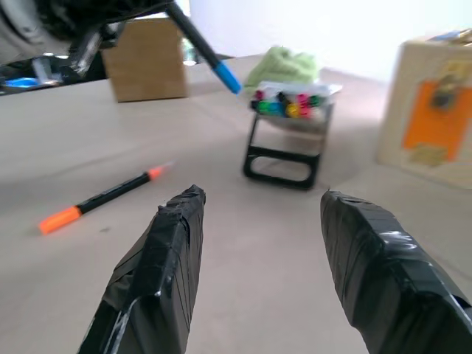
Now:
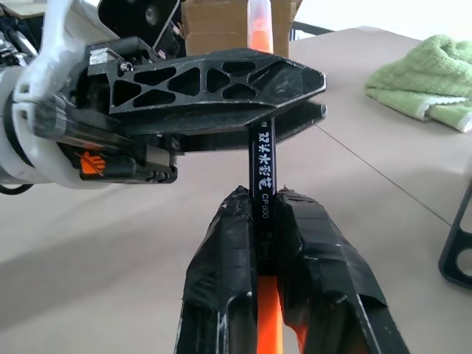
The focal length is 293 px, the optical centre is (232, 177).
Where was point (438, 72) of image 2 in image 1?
[279, 70]
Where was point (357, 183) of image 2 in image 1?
[213, 134]
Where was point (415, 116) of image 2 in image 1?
hidden
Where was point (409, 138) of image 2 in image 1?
hidden
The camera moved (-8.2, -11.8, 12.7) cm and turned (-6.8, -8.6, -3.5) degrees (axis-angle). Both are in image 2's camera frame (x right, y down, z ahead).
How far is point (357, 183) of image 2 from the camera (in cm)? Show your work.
Same point in image 1: (213, 134)
Lens distortion: small
With the camera's turn undone = (213, 134) rotated by (6.8, 8.6, 3.5) degrees = (261, 98)
Disparity in x = 261 − 357 = -96 px
Pixels from centre = 261 − 232 = 29 px
Depth = (focal length × move right − pixels from centre × move ahead) / disparity = (293 × (-8.2) − 29 × 12.7) / (-96) = (-2402.6 − 368.3) / (-96) = -2770.9 / (-96) = 28.9 cm
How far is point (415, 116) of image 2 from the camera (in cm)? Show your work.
Same point in image 1: hidden, so can't triangulate
Estimated depth ≈ 37.8 cm
